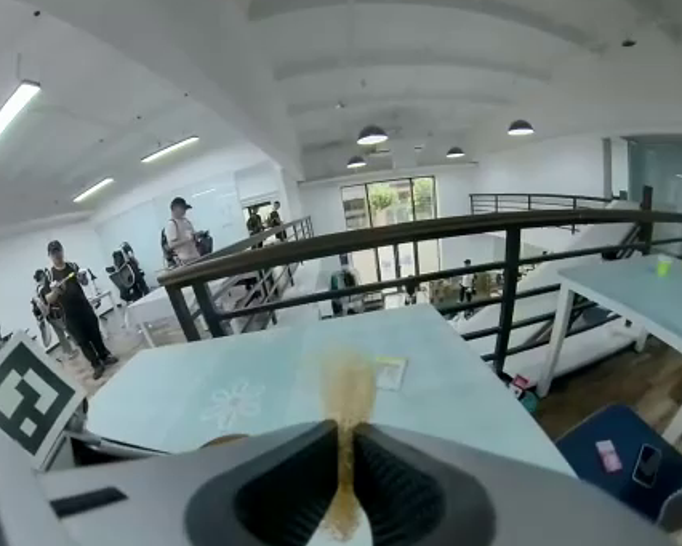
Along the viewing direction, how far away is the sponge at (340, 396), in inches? 3.9
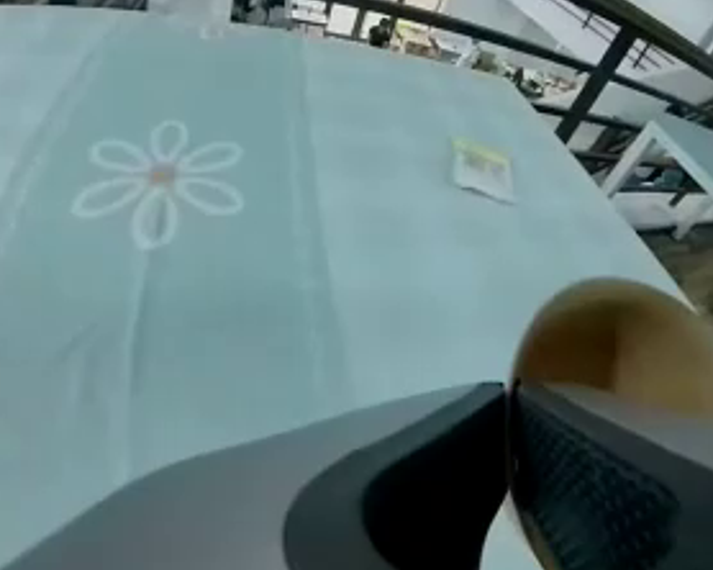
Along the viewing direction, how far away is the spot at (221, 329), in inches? 11.2
